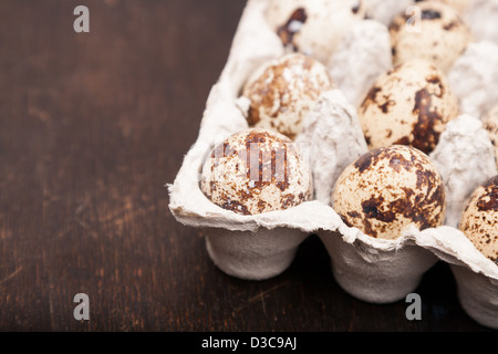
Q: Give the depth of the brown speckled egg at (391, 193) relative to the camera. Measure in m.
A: ~0.207 meters
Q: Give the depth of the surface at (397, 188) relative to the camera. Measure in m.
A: ~0.207 meters
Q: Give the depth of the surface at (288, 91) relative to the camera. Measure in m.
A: ~0.233 meters
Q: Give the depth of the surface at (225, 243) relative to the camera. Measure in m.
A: ~0.220 meters
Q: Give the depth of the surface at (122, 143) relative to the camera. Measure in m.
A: ~0.272 meters
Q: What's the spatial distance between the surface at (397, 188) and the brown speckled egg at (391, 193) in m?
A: ~0.002 meters
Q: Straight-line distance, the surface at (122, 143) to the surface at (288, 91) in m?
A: ~0.064 meters
